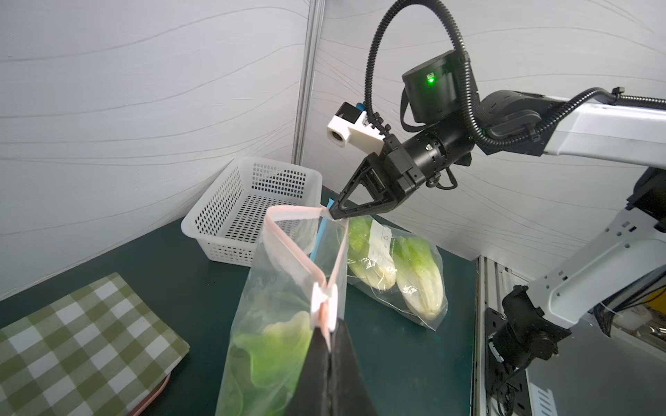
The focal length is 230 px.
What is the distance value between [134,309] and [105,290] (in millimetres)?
68

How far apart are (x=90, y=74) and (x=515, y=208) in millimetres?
952

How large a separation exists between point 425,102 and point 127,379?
1.696 ft

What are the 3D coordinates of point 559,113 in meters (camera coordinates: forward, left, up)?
(0.236, -0.234, 0.083)

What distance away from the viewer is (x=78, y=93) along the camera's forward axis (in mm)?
363

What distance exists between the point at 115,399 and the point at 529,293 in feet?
2.124

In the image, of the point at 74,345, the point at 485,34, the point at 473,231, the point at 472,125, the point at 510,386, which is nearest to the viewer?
the point at 472,125

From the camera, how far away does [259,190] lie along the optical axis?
759 mm

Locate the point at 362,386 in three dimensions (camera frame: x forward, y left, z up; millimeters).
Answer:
(63, -9, -47)

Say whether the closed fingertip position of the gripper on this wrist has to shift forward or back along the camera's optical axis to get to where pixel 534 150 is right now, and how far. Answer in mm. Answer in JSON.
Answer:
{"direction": "forward", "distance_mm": 160}

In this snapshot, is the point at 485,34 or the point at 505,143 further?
the point at 485,34

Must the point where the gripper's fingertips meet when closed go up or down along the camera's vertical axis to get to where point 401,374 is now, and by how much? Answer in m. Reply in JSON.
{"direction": "down", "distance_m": 0.236}

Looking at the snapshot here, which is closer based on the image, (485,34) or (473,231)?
(485,34)

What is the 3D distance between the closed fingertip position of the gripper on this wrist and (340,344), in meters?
0.019

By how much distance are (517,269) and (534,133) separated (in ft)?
2.046

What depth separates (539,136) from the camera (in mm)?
244

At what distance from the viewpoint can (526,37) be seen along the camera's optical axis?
510 millimetres

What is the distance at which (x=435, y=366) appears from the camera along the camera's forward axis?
17.05 inches

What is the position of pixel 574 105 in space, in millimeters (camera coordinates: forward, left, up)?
(230, -243, 88)

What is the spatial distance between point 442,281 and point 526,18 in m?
0.558

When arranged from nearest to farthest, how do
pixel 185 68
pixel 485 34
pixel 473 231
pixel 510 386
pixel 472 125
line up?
1. pixel 472 125
2. pixel 510 386
3. pixel 185 68
4. pixel 485 34
5. pixel 473 231

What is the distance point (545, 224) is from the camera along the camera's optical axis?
24.35 inches

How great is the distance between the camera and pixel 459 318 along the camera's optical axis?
1.740 ft

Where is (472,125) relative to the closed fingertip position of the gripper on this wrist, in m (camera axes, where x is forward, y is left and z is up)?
(0.158, -0.155, 0.128)

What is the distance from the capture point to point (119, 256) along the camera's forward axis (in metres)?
0.479

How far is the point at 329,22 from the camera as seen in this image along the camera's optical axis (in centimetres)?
72.4

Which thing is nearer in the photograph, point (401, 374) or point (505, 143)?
point (505, 143)
